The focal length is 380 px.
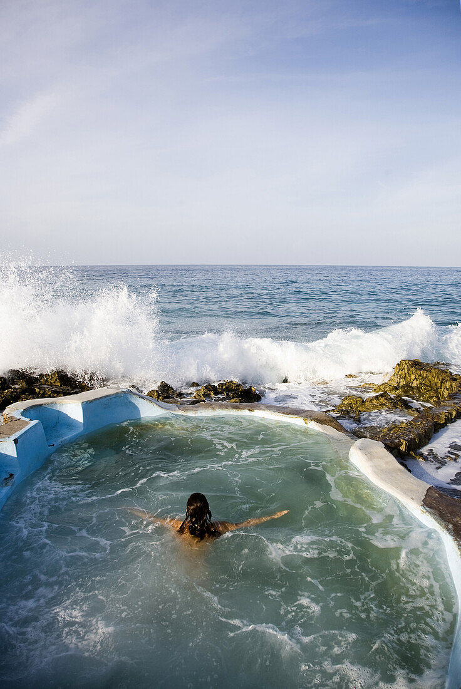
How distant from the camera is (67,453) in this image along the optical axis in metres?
5.36

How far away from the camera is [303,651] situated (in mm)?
2512

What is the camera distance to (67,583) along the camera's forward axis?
10.1 ft

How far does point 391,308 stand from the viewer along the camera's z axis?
68.3 ft

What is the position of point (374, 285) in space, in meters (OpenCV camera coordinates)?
(13.02, -5.36, 34.47)

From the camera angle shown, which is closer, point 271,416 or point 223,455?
point 223,455

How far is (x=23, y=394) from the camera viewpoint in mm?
7801

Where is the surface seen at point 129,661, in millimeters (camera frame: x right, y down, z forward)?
(-649, 2048, 2457)

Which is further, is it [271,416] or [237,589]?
[271,416]

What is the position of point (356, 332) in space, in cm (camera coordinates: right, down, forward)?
(438, -40, 1321)

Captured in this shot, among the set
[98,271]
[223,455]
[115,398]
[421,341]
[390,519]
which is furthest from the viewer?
[98,271]

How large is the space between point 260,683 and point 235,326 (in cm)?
1419

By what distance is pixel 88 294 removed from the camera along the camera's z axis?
20.6 meters

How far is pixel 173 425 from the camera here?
6.29 meters

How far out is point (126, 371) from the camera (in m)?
10.1

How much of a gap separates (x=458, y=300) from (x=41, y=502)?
25921 millimetres

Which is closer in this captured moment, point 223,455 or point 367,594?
point 367,594

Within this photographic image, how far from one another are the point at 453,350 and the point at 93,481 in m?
12.3

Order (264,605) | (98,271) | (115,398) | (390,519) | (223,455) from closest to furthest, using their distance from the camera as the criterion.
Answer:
(264,605)
(390,519)
(223,455)
(115,398)
(98,271)

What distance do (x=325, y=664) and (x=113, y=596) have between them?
1.60 m

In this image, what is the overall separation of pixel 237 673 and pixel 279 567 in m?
0.95

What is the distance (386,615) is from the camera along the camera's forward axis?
280 cm

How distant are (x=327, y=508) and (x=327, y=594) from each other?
114 centimetres
